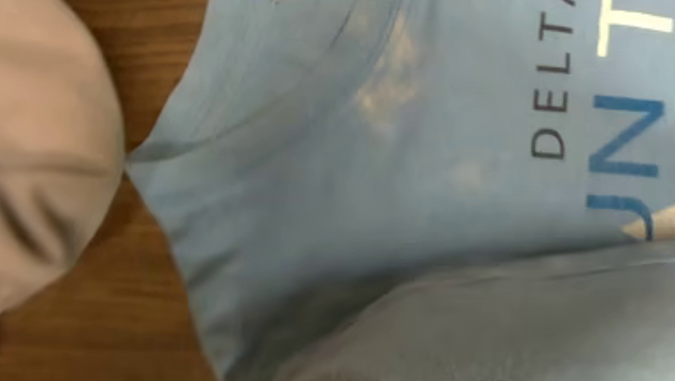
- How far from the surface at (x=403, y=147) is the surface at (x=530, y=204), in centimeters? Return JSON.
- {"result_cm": 5.8}
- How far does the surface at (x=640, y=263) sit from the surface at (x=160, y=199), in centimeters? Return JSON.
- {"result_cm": 18.6}
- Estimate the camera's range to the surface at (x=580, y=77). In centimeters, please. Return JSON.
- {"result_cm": 22.7}
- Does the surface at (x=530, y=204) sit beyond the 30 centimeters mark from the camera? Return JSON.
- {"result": false}
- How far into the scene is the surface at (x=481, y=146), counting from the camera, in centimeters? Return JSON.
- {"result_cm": 22.8}
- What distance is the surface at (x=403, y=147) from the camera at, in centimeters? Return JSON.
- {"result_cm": 22.8}
